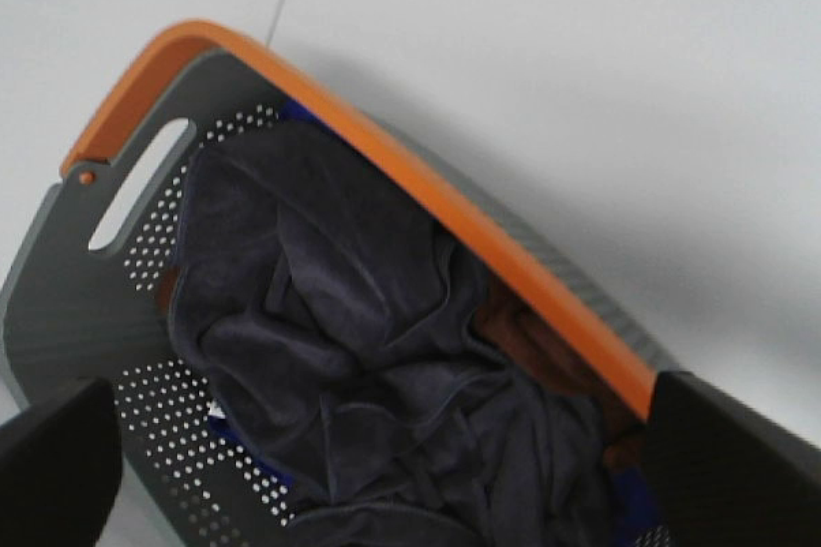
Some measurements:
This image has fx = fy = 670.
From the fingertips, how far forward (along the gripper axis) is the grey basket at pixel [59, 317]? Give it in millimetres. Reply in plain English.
Around 294 millimeters to go.
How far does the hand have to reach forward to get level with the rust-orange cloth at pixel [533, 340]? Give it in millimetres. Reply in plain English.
About 209 millimeters, forward only.
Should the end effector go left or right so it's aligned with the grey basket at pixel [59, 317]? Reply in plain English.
Left for the grey basket at pixel [59, 317].
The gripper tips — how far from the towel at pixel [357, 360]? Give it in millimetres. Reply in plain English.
It measures 342 millimeters.
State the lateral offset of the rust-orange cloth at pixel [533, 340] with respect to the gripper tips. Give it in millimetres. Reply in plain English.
It's 82 millimeters right.
